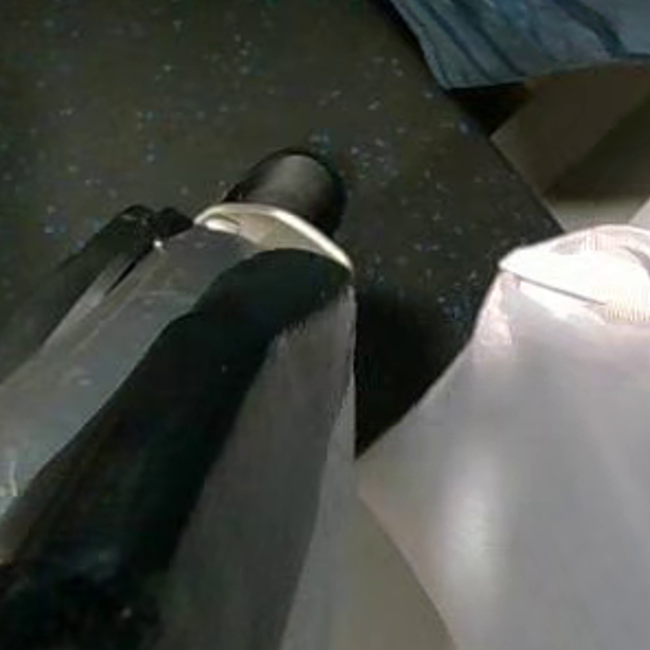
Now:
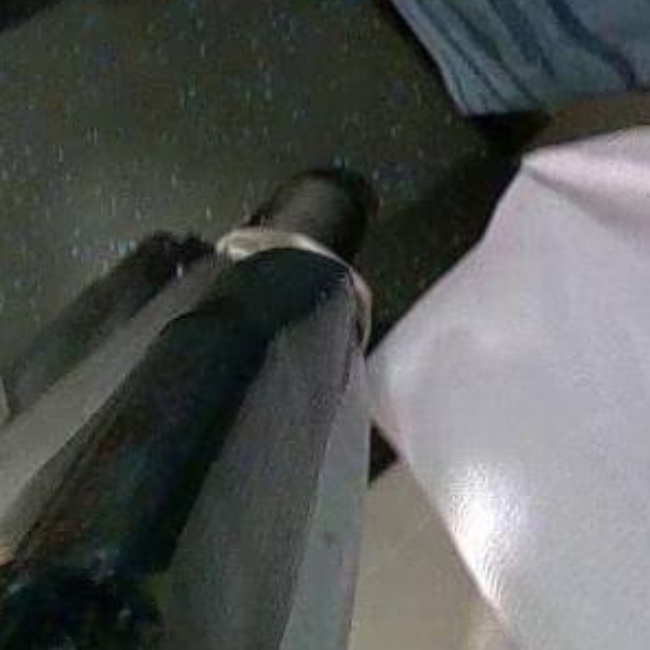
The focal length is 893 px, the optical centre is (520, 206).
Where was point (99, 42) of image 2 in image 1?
[71, 16]
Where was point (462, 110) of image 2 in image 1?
[442, 85]
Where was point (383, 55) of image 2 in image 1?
[362, 30]
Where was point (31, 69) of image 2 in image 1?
[1, 43]
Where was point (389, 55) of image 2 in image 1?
[368, 30]
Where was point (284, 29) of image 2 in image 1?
[261, 3]
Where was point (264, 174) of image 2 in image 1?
[242, 151]
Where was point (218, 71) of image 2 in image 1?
[194, 45]
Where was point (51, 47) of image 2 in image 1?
[21, 21]
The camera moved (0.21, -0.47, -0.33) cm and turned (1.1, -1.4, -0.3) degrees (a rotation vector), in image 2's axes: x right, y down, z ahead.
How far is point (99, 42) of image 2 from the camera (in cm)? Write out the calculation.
In image 1: (71, 16)
Lens distortion: small
Without the rotation = (71, 16) rotated by (-1.1, 1.4, 0.3) degrees = (101, 34)
Shift in y = 34 - 42 = -8 px, too small to triangulate
Depth by eye ≈ 57.7 cm
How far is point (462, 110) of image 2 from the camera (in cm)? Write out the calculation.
In image 1: (442, 85)
Lens distortion: small
Without the rotation = (442, 85) rotated by (-1.1, 1.4, 0.3) degrees = (465, 102)
Shift in y = 102 - 110 = -8 px, too small to triangulate
Depth by eye ≈ 62.4 cm
